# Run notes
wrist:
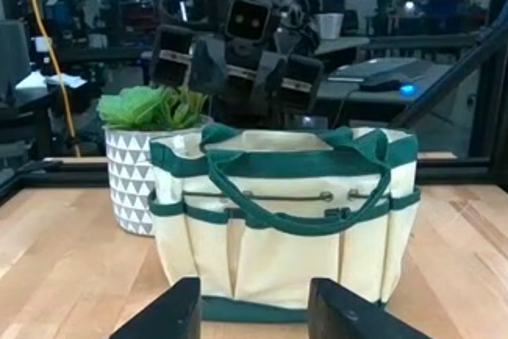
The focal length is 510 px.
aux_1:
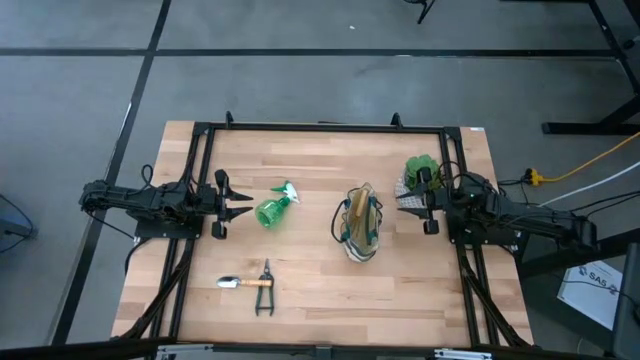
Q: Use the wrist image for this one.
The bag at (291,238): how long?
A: About 20.5 cm, I think.
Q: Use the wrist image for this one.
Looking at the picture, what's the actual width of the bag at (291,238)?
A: I'd say 14.3 cm.
